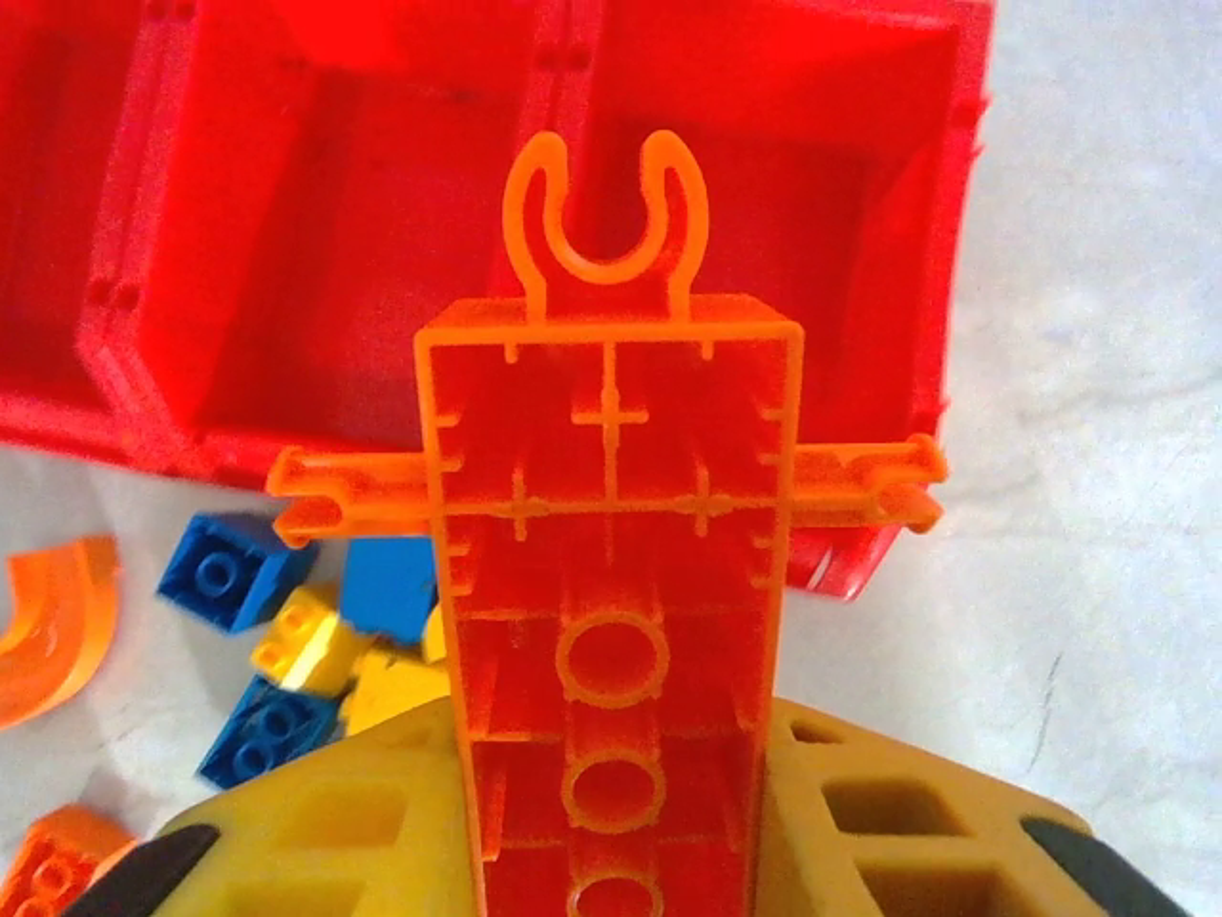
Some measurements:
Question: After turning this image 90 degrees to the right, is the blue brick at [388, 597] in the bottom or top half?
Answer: top

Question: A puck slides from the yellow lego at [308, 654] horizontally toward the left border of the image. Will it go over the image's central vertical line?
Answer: no

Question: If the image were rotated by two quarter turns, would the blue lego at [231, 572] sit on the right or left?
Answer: right

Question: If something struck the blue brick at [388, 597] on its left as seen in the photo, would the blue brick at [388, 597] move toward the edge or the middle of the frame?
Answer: the middle

